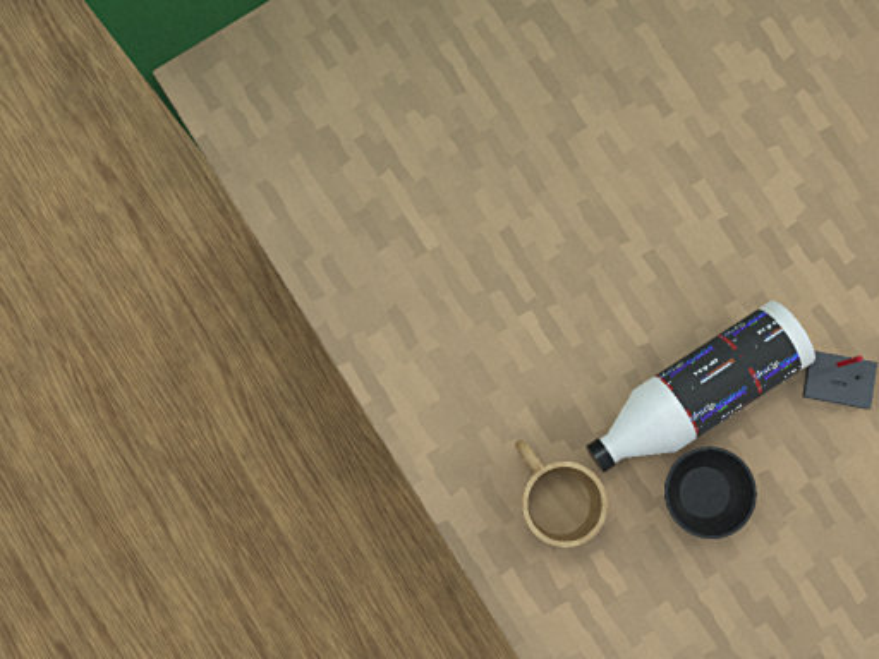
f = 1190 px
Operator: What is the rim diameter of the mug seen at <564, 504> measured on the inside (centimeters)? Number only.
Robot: 7
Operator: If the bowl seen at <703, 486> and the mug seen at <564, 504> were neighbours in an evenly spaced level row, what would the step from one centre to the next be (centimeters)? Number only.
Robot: 14
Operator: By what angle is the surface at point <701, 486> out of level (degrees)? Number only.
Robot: 0
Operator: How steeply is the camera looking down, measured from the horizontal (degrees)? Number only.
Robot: 83
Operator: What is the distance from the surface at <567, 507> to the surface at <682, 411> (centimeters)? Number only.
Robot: 15
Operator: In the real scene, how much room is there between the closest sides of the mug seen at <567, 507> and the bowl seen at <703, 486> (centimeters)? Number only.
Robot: 6
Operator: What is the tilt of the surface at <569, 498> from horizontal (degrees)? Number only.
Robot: 0
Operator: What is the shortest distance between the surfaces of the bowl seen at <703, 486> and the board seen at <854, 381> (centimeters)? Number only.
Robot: 9
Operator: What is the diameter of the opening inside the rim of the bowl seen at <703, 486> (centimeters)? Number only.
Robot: 8
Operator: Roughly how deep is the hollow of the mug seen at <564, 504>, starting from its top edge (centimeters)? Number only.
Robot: 6
